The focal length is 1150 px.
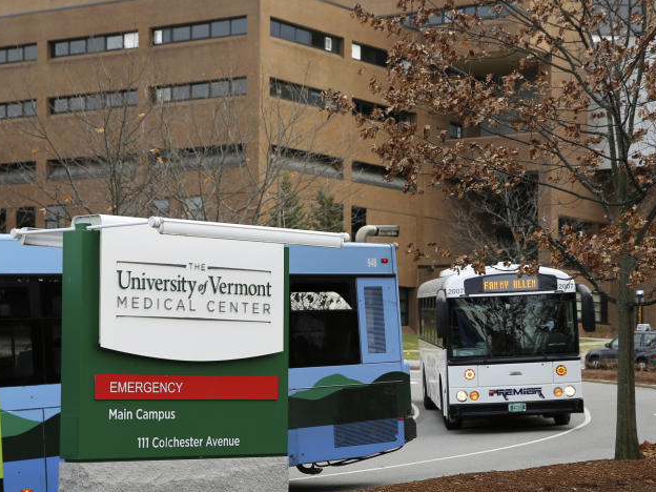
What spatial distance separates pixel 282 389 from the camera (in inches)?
419

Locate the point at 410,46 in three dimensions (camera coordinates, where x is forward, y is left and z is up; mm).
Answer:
(13962, -1005, 2426)

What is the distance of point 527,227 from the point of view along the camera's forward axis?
2486cm

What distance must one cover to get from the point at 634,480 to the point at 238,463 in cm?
479

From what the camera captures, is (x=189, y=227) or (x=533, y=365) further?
(x=533, y=365)

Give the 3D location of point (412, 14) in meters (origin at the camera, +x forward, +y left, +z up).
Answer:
(15.74, -1.16, 3.18)

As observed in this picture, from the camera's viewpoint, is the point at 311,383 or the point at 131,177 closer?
the point at 311,383

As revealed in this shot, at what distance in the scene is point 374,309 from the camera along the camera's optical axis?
47.5 ft

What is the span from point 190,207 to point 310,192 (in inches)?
468

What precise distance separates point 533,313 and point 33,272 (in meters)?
11.0

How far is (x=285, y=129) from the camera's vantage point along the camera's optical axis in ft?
87.1

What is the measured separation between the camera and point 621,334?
46.6 feet

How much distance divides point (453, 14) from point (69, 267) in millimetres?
6527

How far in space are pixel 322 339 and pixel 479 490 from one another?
9.98ft

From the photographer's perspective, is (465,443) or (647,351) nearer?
(465,443)

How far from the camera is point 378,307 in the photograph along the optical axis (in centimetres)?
1453

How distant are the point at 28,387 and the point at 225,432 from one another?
7.82 feet

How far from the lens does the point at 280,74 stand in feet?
176

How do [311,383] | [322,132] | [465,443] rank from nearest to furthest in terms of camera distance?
[311,383]
[465,443]
[322,132]

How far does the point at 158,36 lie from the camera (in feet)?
181

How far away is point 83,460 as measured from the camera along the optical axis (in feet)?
30.9

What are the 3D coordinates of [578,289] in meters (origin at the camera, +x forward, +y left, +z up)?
(20.43, -4.45, -0.77)

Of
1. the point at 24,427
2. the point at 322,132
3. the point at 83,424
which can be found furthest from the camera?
the point at 322,132
